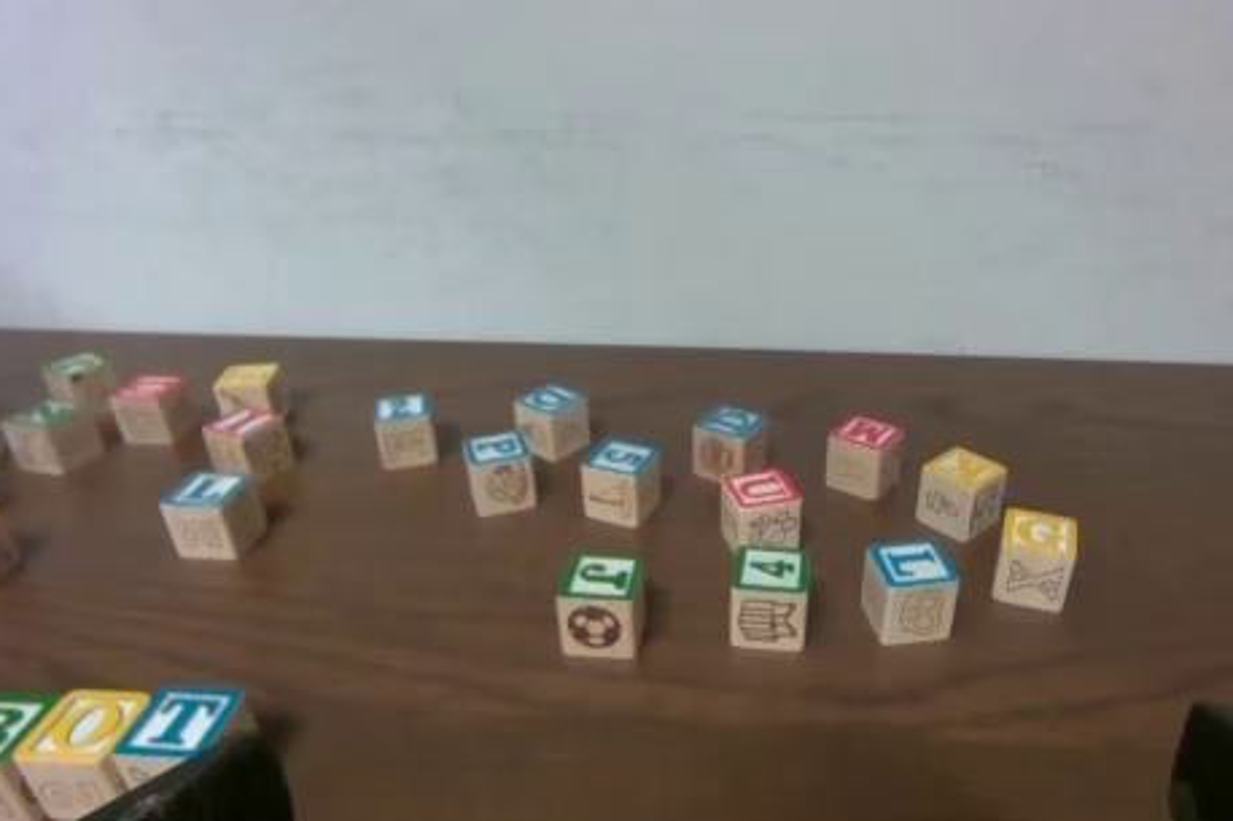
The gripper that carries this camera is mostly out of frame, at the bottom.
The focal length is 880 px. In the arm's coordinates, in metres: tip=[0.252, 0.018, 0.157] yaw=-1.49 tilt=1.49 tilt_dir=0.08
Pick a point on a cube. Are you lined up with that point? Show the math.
Cube: pixel (601, 601)
Spot straight below the gripper: below the image
Error right in the image ~ -0.043 m
Error up in the image ~ 0.208 m
Image right, in the arm's axes = (cos(yaw), sin(yaw)) = (cos(-1.49), sin(-1.49)) = (0.081, -0.997)
Image up, in the arm's axes = (-sin(yaw), cos(yaw)) = (0.997, 0.081)
Move = error right * image right + error up * image up = -0.043 * (0.081, -0.997) + 0.208 * (0.997, 0.081) = (0.204, 0.060) m
Target = tip + move = (0.252, 0.018) + (0.204, 0.060) = (0.456, 0.078) m
Length of the move = sqrt(0.204**2 + 0.060**2) = 0.213 m
Lined up (within 0.02 m)? 0.213 >= 0.02, so no
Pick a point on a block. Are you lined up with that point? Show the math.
Block: pixel (908, 566)
Spot straight below the gripper: below the image
Error right in the image ~ 0.080 m
Error up in the image ~ 0.229 m
Image right, in the arm's axes = (cos(yaw), sin(yaw)) = (cos(-1.49), sin(-1.49)) = (0.081, -0.997)
Image up, in the arm's axes = (-sin(yaw), cos(yaw)) = (0.997, 0.081)
Move = error right * image right + error up * image up = 0.080 * (0.081, -0.997) + 0.229 * (0.997, 0.081) = (0.235, -0.061) m
Target = tip + move = (0.252, 0.018) + (0.235, -0.061) = (0.487, -0.043) m
Length of the move = sqrt(0.235**2 + (-0.061)**2) = 0.243 m
Lined up (within 0.02 m)? 0.243 >= 0.02, so no
